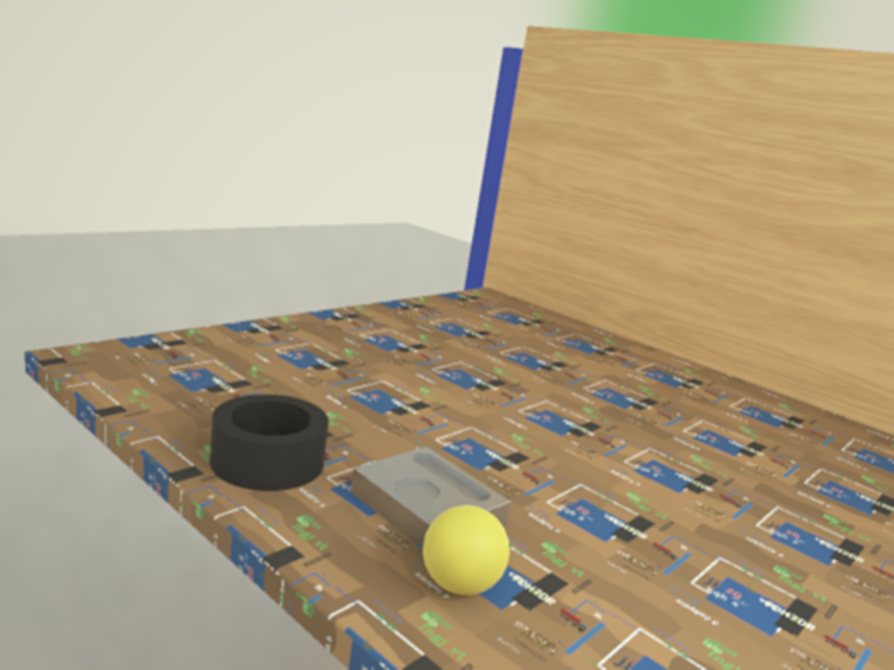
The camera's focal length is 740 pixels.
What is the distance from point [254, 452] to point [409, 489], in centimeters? ~14.2 cm
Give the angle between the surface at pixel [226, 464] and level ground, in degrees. ~90 degrees
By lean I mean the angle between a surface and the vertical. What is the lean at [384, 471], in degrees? ~90 degrees
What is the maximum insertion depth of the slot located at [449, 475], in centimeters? ~0.6 cm
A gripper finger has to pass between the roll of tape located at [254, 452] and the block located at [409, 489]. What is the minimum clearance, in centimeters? ~3.8 cm
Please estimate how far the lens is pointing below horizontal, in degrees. ~18 degrees
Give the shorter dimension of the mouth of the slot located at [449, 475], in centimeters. ~2.4 cm
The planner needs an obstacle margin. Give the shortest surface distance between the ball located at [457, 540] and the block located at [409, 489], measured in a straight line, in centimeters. ~0.7 cm
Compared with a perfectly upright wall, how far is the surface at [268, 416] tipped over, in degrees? ~0 degrees
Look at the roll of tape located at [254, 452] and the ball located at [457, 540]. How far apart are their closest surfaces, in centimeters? ~15.4 cm
